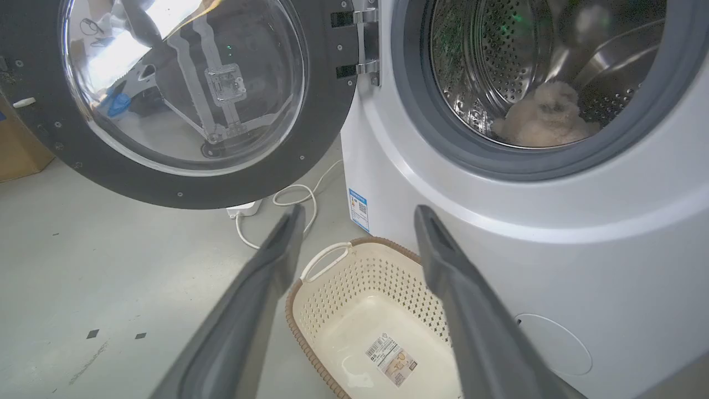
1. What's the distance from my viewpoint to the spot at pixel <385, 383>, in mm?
That's 462 millimetres.
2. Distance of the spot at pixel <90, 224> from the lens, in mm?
910 millimetres.
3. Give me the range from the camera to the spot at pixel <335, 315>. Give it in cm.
Around 55.6 centimetres.
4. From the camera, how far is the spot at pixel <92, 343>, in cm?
55.8 centimetres from the camera.
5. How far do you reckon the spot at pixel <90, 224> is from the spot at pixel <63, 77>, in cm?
That's roughly 85.8 centimetres.
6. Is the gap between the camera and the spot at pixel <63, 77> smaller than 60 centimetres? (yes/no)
yes
